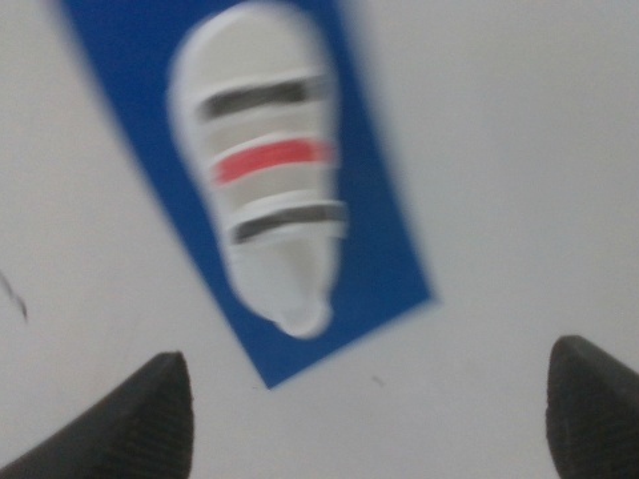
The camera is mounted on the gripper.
The mat at (373, 253) appears at a camera distance of 29 cm.
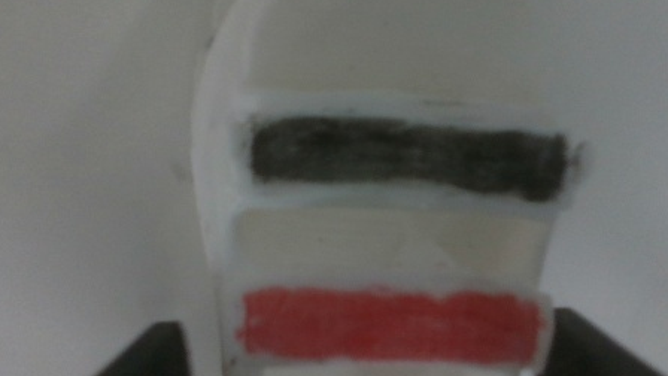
The point at (236, 161) appears at a camera distance of 9 cm.
